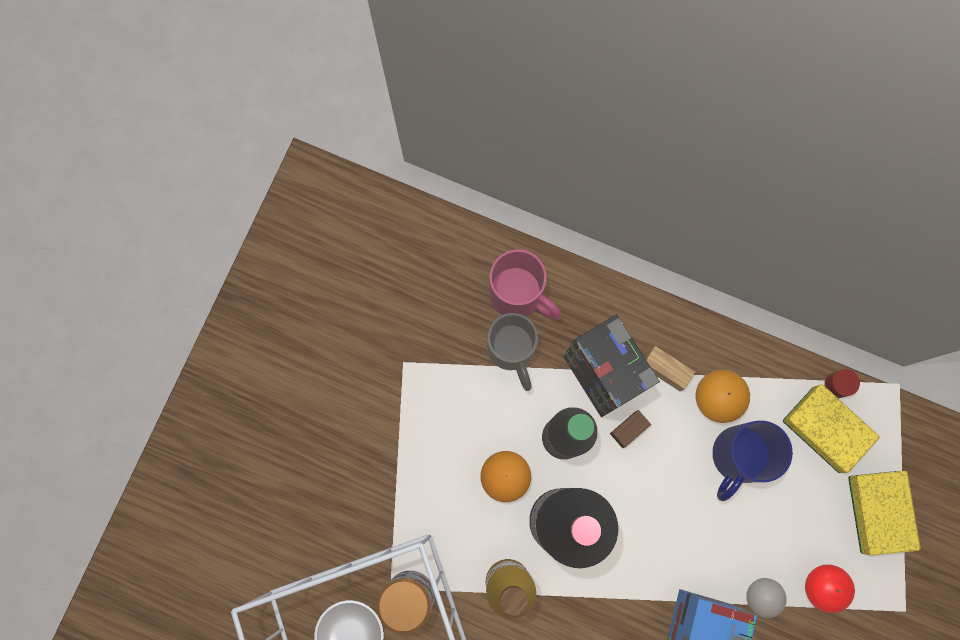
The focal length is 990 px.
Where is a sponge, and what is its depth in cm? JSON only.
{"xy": [831, 429], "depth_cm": 132.2}
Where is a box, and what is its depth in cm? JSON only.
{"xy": [609, 366], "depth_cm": 120.9}
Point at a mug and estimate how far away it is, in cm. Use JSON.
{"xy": [520, 285], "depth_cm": 138.5}
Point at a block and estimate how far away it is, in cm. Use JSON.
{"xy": [669, 369], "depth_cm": 133.6}
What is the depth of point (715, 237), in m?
1.909
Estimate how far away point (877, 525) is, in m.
1.299
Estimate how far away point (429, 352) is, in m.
1.373
